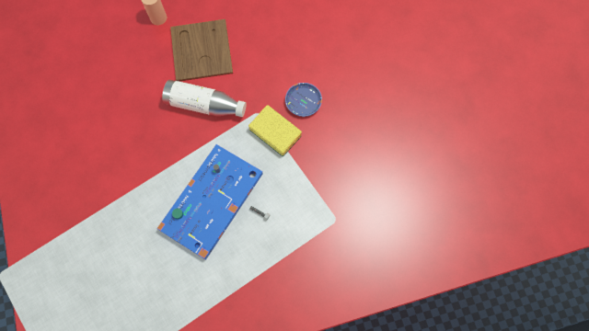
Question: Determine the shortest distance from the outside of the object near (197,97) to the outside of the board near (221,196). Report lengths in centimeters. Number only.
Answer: 5.8

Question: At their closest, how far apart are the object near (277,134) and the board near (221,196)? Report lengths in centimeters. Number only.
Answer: 5.1

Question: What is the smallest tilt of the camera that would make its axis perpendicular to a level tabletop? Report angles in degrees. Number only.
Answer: 18

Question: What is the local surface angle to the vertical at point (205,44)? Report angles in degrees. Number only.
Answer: 90

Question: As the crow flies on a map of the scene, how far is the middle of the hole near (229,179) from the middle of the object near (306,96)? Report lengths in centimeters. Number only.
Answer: 22.4

